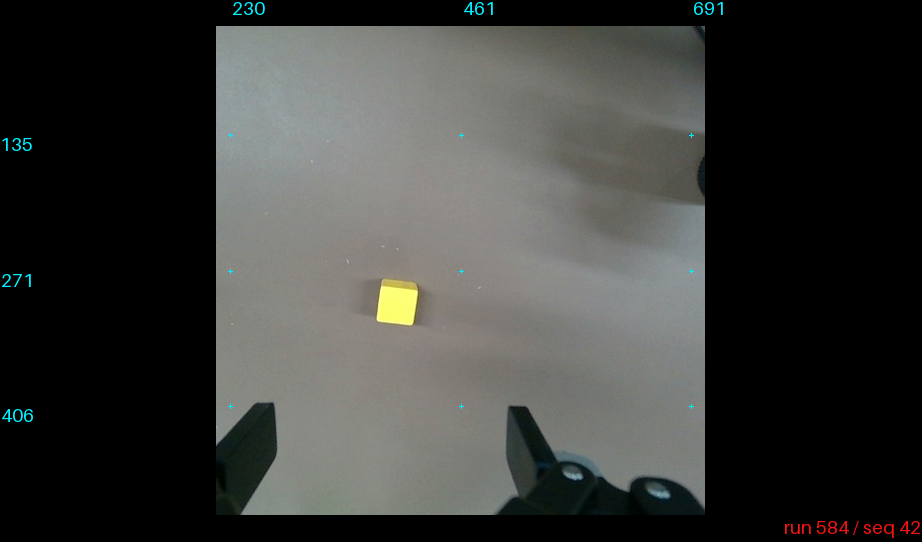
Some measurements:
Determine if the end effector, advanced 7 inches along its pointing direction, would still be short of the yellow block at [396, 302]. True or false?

True.

